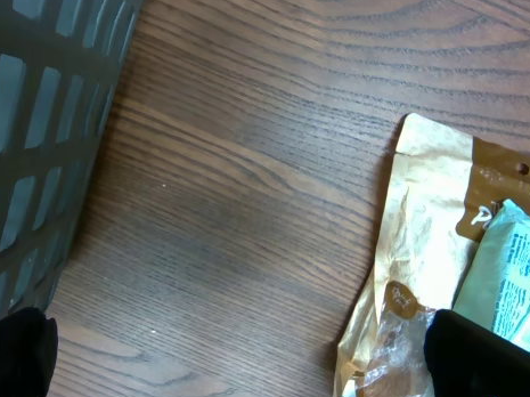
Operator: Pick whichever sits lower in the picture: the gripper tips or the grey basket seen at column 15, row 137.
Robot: The gripper tips
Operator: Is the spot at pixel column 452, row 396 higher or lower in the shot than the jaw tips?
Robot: Lower
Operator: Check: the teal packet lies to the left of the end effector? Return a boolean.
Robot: False
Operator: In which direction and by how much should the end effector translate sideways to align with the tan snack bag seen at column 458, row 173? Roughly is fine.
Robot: 135 mm right
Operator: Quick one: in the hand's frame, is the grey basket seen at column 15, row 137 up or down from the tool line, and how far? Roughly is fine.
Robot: 36 mm up
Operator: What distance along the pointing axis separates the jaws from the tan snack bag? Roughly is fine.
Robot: 129 mm
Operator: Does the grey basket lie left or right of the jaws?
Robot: Left
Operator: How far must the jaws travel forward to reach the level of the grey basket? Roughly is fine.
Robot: 52 mm
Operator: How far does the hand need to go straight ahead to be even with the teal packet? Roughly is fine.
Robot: 82 mm
